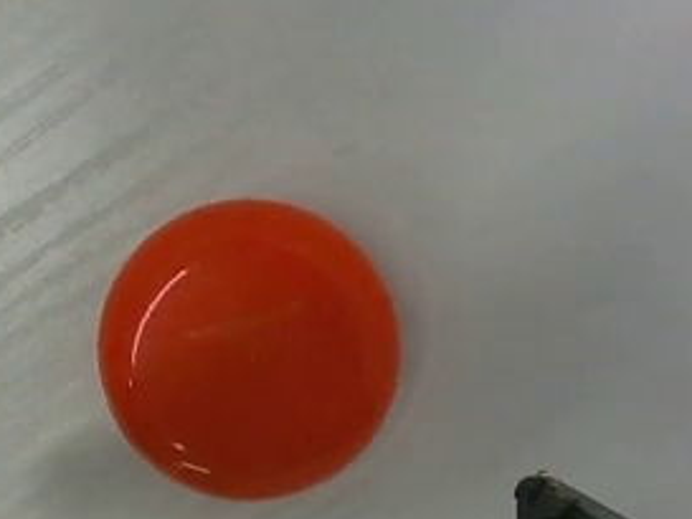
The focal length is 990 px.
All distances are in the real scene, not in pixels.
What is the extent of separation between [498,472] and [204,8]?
0.095 m

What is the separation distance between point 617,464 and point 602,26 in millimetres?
76

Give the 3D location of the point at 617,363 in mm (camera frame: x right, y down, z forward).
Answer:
(47, 19, 179)

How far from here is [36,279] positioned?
0.170 meters

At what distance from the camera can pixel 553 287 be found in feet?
0.583

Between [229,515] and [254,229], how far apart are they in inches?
2.08

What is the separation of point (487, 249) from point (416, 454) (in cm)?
3.8

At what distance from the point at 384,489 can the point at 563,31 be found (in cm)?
8.5

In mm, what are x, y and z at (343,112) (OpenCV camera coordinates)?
(-1, -25, 175)

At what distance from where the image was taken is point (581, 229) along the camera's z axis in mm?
178

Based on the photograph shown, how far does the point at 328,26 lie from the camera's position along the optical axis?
0.573ft

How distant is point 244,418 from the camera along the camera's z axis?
0.156 m

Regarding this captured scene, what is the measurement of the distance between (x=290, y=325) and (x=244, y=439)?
0.020m

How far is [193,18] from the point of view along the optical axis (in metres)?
0.173

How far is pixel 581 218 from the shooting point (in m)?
0.178

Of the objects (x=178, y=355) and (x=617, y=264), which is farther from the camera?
(x=617, y=264)

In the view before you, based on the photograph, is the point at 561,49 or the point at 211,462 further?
the point at 561,49

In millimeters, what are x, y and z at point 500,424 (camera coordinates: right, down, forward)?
(27, 29, 177)

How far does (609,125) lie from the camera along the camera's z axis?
7.04 inches

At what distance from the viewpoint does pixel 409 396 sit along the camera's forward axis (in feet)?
0.575

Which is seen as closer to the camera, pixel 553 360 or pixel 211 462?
pixel 211 462
